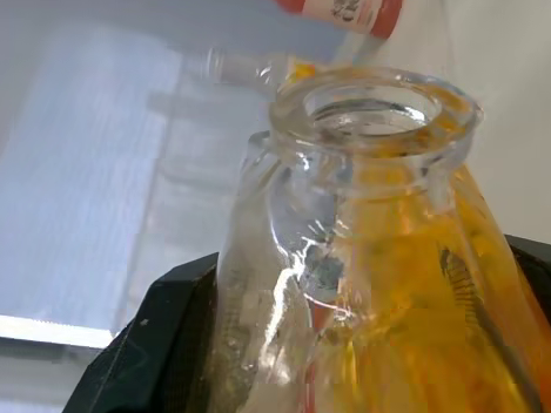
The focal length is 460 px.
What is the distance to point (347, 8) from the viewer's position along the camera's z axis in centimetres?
50.4

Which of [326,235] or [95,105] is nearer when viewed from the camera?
[326,235]

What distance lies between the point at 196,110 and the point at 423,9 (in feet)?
1.794

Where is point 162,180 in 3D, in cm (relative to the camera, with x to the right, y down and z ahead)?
(-19.5, -4.5, 83.3)

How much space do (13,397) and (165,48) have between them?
2.101 feet

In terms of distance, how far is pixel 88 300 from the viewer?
71.5 cm

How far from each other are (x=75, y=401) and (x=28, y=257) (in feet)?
2.462

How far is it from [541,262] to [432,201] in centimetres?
2.0

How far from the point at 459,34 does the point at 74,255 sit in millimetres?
632

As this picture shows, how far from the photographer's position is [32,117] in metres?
0.829

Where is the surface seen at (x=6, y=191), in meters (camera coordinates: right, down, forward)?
(-0.422, -0.023, 0.765)

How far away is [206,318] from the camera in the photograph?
0.076 metres

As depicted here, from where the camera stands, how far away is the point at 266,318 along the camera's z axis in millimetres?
69

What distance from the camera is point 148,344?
67mm

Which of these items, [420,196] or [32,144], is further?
[32,144]

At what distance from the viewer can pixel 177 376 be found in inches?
2.59

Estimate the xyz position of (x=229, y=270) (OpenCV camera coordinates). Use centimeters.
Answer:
(-0.8, 1.1, 7.9)

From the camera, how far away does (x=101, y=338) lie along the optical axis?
0.690 m

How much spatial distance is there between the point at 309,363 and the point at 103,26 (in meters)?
0.976

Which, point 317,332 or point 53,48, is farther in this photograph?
point 53,48

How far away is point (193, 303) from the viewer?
0.244ft
